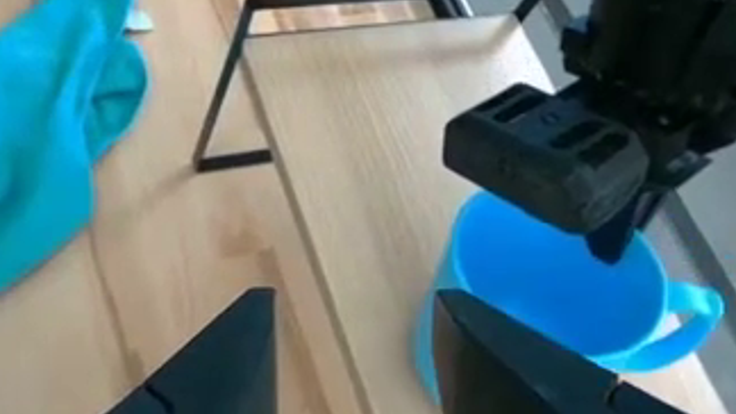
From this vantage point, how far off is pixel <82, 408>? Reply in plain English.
Around 434 mm.

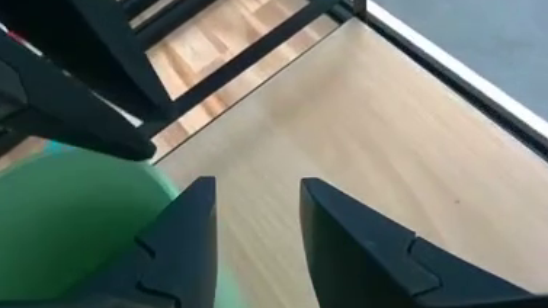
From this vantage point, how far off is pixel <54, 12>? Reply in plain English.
Around 95 mm.

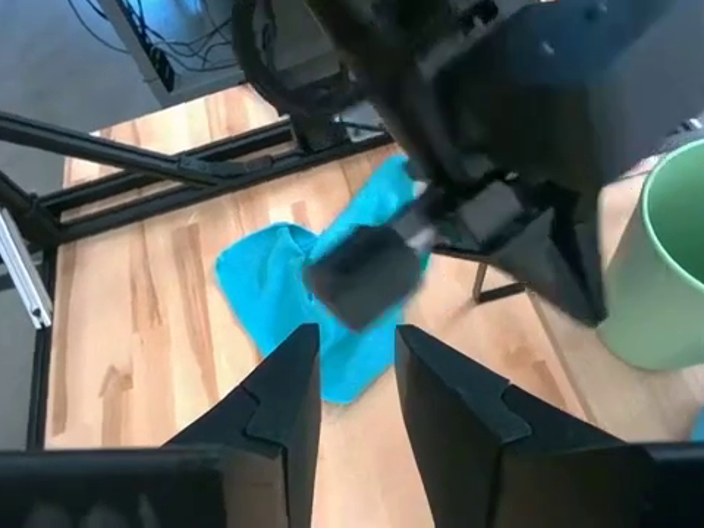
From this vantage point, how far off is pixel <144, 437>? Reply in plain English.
Around 453 mm.

